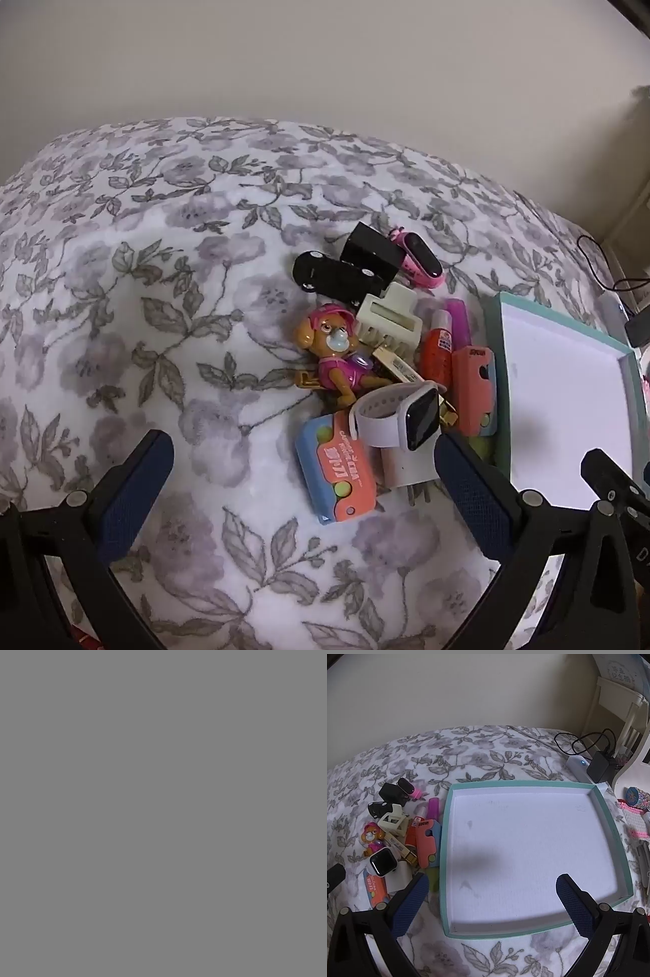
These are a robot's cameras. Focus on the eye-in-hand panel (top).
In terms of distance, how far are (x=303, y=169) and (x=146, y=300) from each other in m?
0.254

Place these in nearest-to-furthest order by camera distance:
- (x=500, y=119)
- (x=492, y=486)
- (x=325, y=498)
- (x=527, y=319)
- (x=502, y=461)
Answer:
1. (x=492, y=486)
2. (x=325, y=498)
3. (x=502, y=461)
4. (x=527, y=319)
5. (x=500, y=119)

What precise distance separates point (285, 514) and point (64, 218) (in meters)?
0.428

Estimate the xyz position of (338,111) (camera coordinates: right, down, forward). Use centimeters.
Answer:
(3.1, -35.8, 42.7)

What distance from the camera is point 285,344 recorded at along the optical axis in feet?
0.775

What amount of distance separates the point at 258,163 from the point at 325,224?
0.491 ft

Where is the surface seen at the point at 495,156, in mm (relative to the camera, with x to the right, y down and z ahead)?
(312, -307, 438)

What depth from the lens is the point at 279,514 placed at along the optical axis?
0.563 ft

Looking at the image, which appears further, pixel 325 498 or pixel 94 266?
pixel 94 266

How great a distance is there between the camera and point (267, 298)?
0.840 ft

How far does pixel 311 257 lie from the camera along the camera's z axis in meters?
0.244

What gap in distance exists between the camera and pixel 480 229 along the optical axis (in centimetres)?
35.8

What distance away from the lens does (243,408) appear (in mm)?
206

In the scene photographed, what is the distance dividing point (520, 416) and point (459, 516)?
0.355ft

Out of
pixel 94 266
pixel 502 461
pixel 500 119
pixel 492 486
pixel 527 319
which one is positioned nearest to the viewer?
pixel 492 486

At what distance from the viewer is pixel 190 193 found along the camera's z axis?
319 millimetres

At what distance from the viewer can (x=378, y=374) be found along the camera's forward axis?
22.4 cm

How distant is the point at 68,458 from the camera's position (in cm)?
15.7

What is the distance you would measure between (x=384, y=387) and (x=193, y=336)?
149mm

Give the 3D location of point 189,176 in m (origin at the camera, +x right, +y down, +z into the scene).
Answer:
(-0.169, -0.195, 0.338)

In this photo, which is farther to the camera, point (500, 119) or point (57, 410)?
point (500, 119)

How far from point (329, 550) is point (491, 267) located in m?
0.320

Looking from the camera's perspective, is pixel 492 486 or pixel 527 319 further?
pixel 527 319
